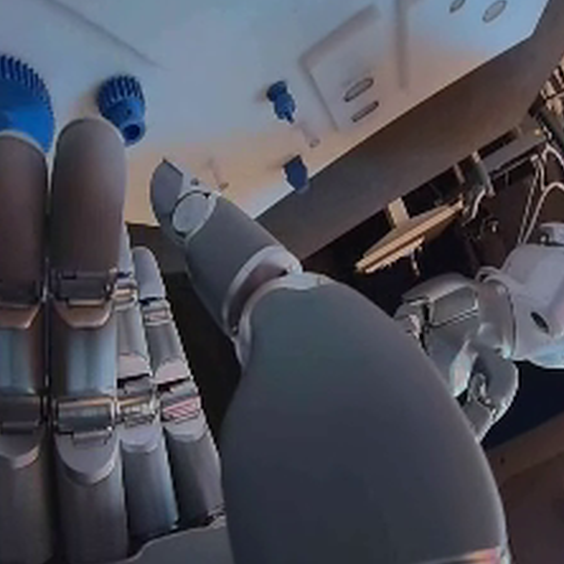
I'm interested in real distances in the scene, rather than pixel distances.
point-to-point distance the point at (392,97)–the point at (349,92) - 67mm
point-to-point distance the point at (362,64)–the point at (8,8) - 202mm
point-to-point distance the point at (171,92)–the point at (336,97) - 124mm
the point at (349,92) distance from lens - 240mm
